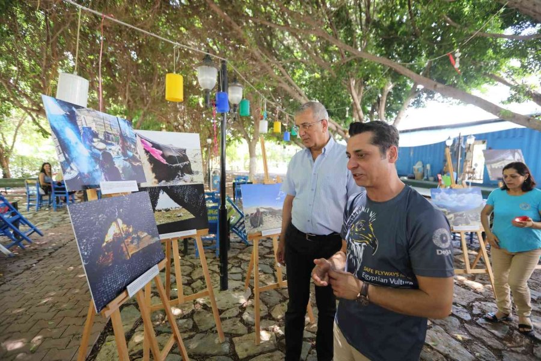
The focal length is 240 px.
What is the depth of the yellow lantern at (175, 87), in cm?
295.1
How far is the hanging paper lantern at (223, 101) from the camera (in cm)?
341.4
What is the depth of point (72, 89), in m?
1.593
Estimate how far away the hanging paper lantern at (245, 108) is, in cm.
491.4
